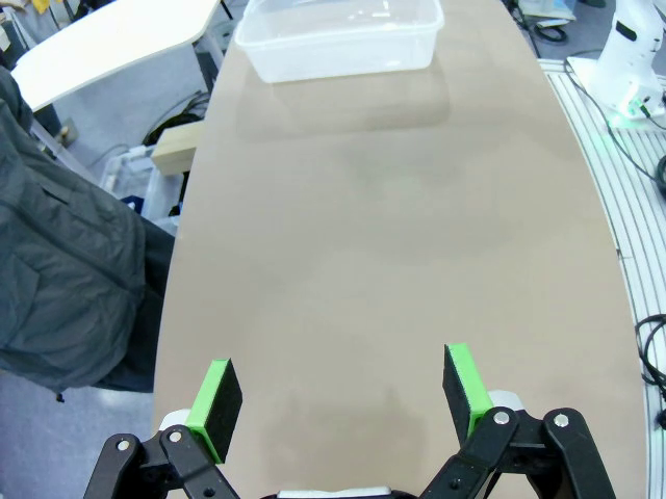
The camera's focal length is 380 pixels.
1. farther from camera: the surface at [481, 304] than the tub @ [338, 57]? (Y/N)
N.
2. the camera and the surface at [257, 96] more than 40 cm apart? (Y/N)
Y.
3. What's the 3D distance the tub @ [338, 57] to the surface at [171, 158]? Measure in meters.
approx 1.244 m
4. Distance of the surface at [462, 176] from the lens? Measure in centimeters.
47.5 cm.
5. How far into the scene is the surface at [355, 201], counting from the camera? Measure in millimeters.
About 482 mm.
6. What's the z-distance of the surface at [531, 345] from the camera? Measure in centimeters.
Close to 37.6 cm.
